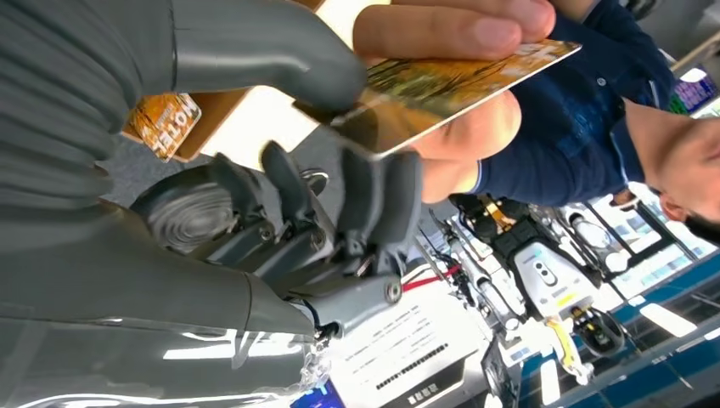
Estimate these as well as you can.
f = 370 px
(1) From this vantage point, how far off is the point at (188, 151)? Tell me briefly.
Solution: Measured from the camera, the point at (188, 151) is 24.1 centimetres away.
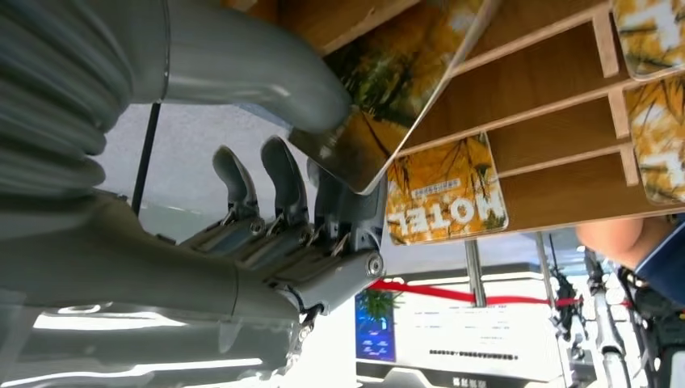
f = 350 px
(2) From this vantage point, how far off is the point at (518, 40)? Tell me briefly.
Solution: Measured from the camera, the point at (518, 40) is 8.4 centimetres away.
